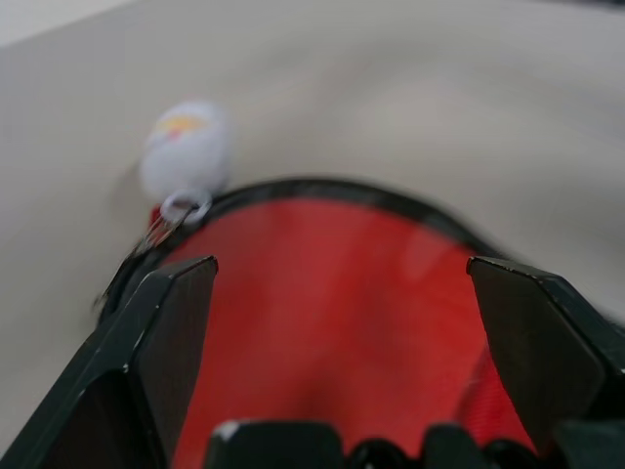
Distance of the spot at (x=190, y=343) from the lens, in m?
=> 0.08 m
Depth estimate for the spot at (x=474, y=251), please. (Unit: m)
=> 0.22 m
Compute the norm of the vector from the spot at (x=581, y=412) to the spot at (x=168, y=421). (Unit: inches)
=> 3 in
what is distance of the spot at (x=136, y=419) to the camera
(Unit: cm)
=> 6 cm
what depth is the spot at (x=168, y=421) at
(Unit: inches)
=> 3 in
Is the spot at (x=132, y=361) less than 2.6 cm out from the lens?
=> no
